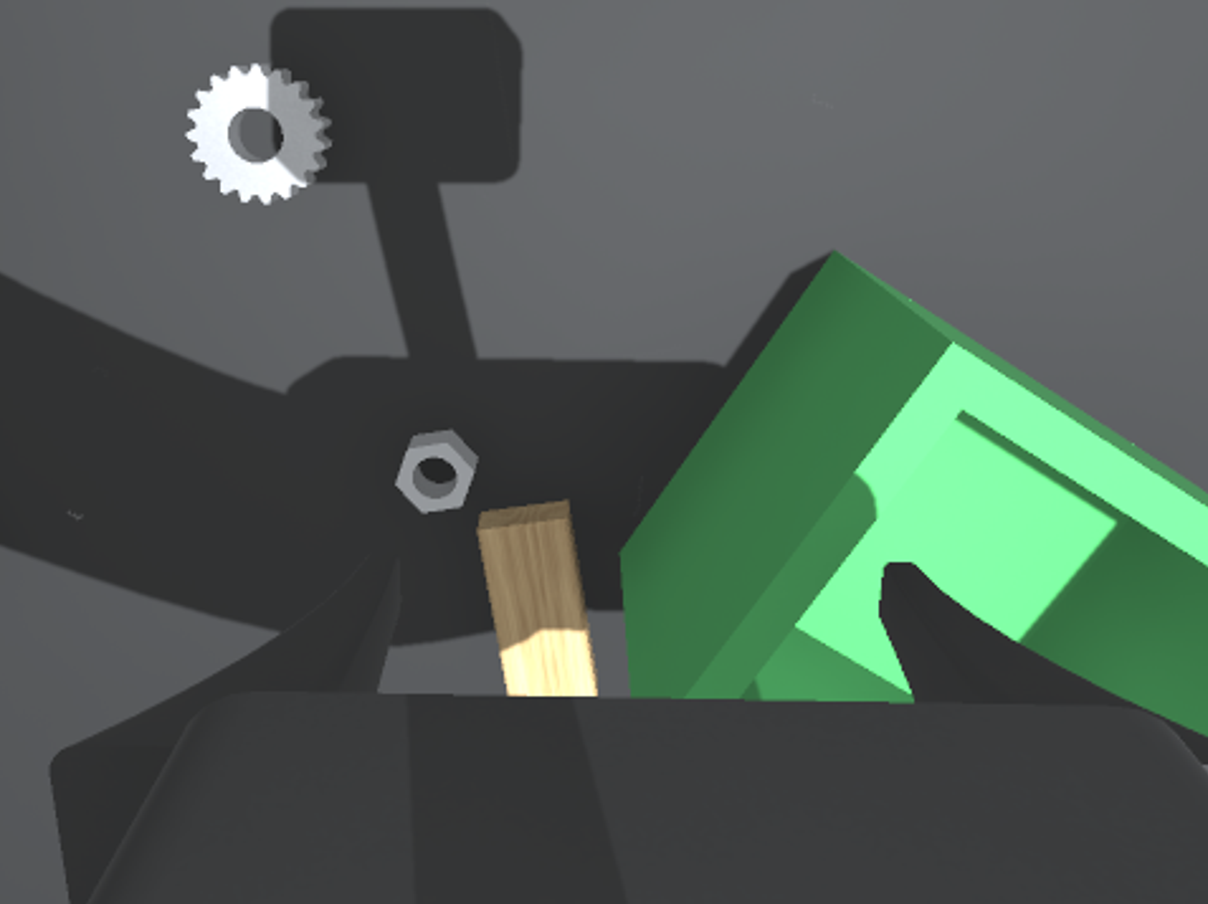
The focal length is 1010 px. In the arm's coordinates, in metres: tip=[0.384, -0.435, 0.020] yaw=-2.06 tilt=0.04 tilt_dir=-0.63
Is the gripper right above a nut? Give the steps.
Nut: pixel (429, 489)
Where the gripper would land: (621, 416)
Gap right in the picture ≈ -0.045 m
Gap up in the picture ≈ -0.017 m
Picture right, in the arm's axes = (cos(yaw), sin(yaw)) = (cos(-2.06), sin(-2.06)) = (-0.470, -0.883)
Picture up, in the arm's axes = (-sin(yaw), cos(yaw)) = (0.883, -0.470)
Move = gap right · picture right + gap up · picture up = -0.045 · (-0.470, -0.883) + (-0.017) · (0.883, -0.470) = (0.006, 0.048) m
New position = tip + move = (0.384, -0.435) + (0.006, 0.048) = (0.390, -0.387) m
Length of the move = √(0.006² + 0.048²) = 0.048 m
Lined up (within 0.02 m)? 0.048 ≥ 0.02, so no
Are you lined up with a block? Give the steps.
Block: pixel (538, 601)
Where the gripper would land: (621, 416)
Gap right in the picture ≈ -0.020 m
Gap up in the picture ≈ -0.042 m
Picture right, in the arm's axes = (cos(yaw), sin(yaw)) = (cos(-2.06), sin(-2.06)) = (-0.470, -0.883)
Picture up, in the arm's axes = (-sin(yaw), cos(yaw)) = (0.883, -0.470)
Move = gap right · picture right + gap up · picture up = -0.020 · (-0.470, -0.883) + (-0.042) · (0.883, -0.470) = (-0.028, 0.037) m
New position = tip + move = (0.384, -0.435) + (-0.028, 0.037) = (0.356, -0.398) m
Length of the move = √((-0.028)² + 0.037²) = 0.046 m
Lined up (within 0.02 m)? 0.046 ≥ 0.02, so no
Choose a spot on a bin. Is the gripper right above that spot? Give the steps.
Bin: pixel (988, 548)
Where the gripper would land: (621, 416)
Gap right in the picture ≈ 0.088 m
Gap up in the picture ≈ -0.030 m
Picture right, in the arm's axes = (cos(yaw), sin(yaw)) = (cos(-2.06), sin(-2.06)) = (-0.470, -0.883)
Picture up, in the arm's axes = (-sin(yaw), cos(yaw)) = (0.883, -0.470)
Move = gap right · picture right + gap up · picture up = 0.088 · (-0.470, -0.883) + (-0.030) · (0.883, -0.470) = (-0.068, -0.064) m
New position = tip + move = (0.384, -0.435) + (-0.068, -0.064) = (0.316, -0.499) m
Length of the move = √((-0.068)² + (-0.064)²) = 0.093 m
Lined up (within 0.02 m)? 0.093 ≥ 0.02, so no
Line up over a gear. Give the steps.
Gear: pixel (226, 140)
Where the gripper would land: (621, 416)
Gap right in the picture ≈ -0.086 m
Gap up in the picture ≈ 0.063 m
Picture right, in the arm's axes = (cos(yaw), sin(yaw)) = (cos(-2.06), sin(-2.06)) = (-0.470, -0.883)
Picture up, in the arm's axes = (-sin(yaw), cos(yaw)) = (0.883, -0.470)
Move = gap right · picture right + gap up · picture up = -0.086 · (-0.470, -0.883) + 0.063 · (0.883, -0.470) = (0.096, 0.046) m
New position = tip + move = (0.384, -0.435) + (0.096, 0.046) = (0.480, -0.389) m
Length of the move = √(0.096² + 0.046²) = 0.106 m
Lined up to begin with (within 0.02 m)? 0.106 ≥ 0.02, so no
